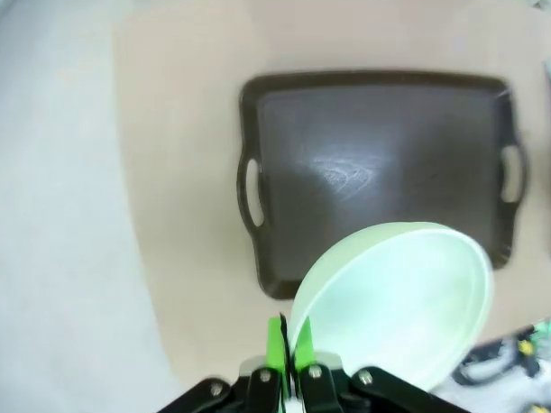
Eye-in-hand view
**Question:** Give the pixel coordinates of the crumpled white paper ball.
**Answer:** I can't answer that: there isn't a crumpled white paper ball in the photo.

**Question:** At which pixel can you see the bowl, and how far away, in centimeters?
**Answer:** (398, 296), 17.9 cm

**Question:** how far between the point at (363, 210) and the point at (392, 128)
**Answer:** 12.2 cm.

**Question:** I'd like to know which is nearer the camera: the point at (248, 408) or the bare dark tray seen at (380, 166).
**Answer:** The point at (248, 408).

